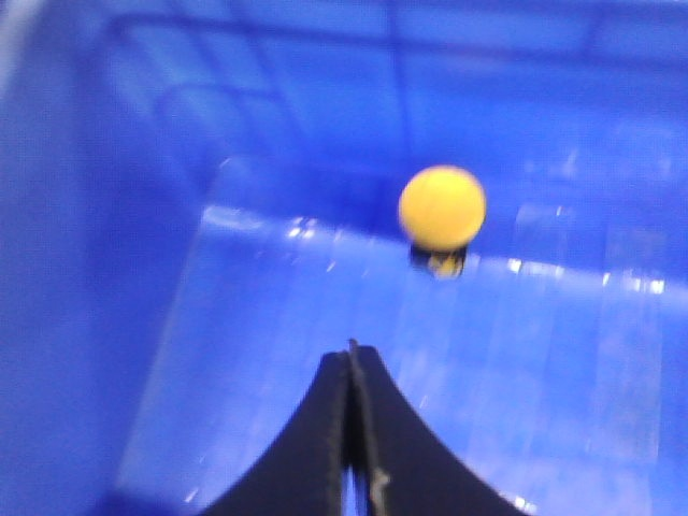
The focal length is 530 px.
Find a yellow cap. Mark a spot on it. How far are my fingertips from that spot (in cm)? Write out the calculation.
Where the fingertips would meet: at (354, 391), depth ≈ 11.7 cm
Yellow cap: at (443, 203), depth ≈ 24.0 cm
Ahead = object depth − fingertip depth = 24.0 − 11.7 = 12.3 cm
Right of the fingertips ≈ 4.4 cm
Down from the fingertips ≈ -5.1 cm
Straight-line distance = √(ahead² + right² + down²) = √(12.3² + 4.4² + (-5.1)²) = 14.0 cm
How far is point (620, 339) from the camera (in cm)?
28.3
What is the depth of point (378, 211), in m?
0.325
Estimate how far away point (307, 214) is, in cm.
33.2
